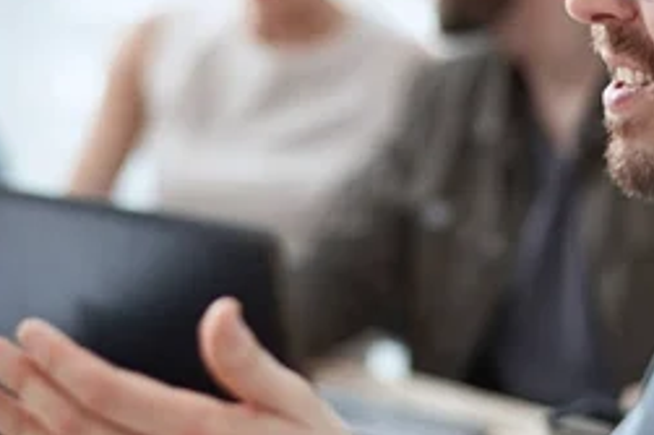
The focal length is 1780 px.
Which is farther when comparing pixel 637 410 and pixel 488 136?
pixel 488 136

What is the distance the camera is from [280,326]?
4.72ft

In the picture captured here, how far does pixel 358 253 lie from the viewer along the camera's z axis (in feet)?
7.94

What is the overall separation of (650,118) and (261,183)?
1592 millimetres

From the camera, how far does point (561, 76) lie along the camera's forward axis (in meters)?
2.43

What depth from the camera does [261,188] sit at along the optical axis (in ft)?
9.11

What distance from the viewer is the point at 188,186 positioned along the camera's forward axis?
112 inches

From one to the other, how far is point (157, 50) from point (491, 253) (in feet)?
2.77

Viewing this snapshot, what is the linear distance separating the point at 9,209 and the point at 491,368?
39.6 inches

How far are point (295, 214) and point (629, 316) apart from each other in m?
0.64

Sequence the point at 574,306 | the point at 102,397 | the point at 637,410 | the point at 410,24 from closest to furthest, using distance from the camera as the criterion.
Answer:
1. the point at 102,397
2. the point at 637,410
3. the point at 574,306
4. the point at 410,24

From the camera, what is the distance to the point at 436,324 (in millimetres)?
2451

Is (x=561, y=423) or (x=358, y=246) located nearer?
(x=561, y=423)

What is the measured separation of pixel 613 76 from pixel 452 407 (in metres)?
0.68

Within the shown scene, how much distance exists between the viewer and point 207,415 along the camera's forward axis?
939 mm

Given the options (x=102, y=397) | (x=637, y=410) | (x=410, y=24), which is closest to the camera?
(x=102, y=397)

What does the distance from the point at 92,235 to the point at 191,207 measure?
132 cm

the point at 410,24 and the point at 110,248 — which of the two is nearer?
the point at 110,248

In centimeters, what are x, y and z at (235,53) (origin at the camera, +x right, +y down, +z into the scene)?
(-15, -27, 288)

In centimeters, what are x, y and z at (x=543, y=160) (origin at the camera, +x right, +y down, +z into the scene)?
(29, -8, 240)

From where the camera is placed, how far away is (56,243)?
156 centimetres

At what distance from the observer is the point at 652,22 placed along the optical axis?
3.92 ft

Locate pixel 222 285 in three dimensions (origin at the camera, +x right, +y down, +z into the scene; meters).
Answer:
(-0.08, 0.05, 1.44)
